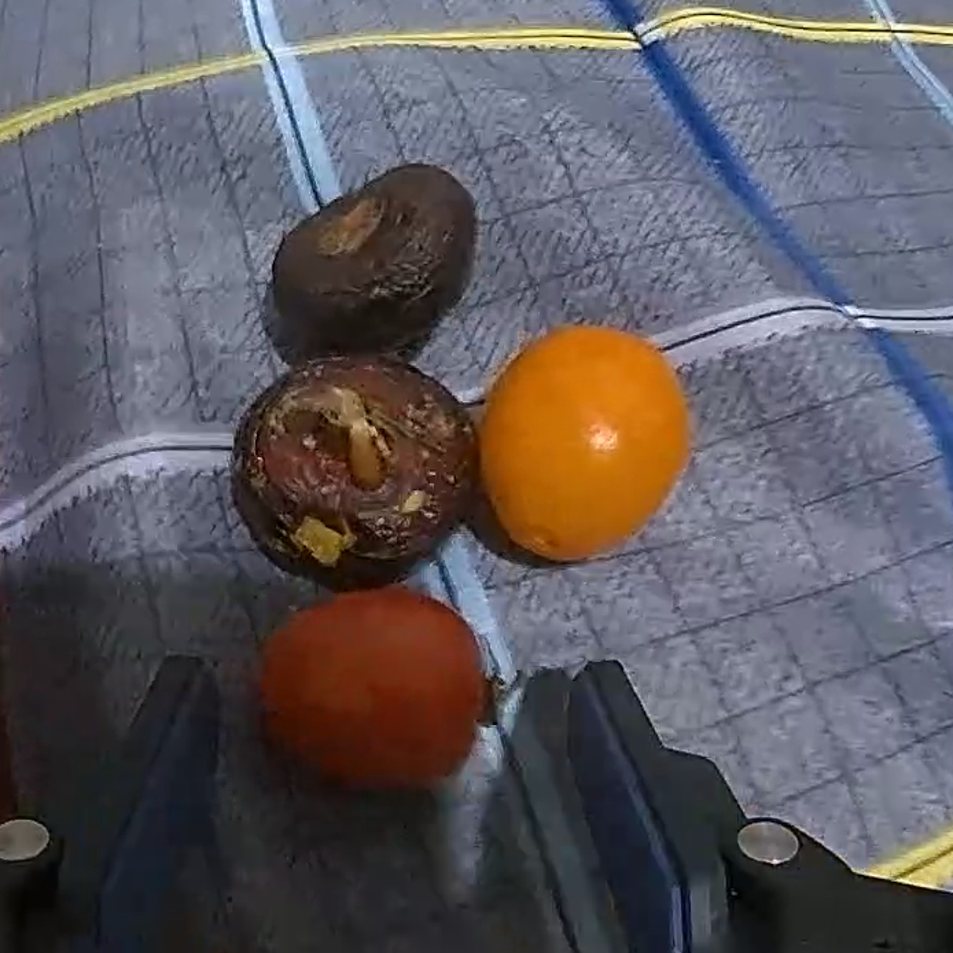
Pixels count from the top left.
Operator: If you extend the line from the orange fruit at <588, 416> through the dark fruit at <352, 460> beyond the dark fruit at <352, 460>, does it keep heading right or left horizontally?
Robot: left
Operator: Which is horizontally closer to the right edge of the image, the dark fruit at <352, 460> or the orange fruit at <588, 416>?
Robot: the orange fruit
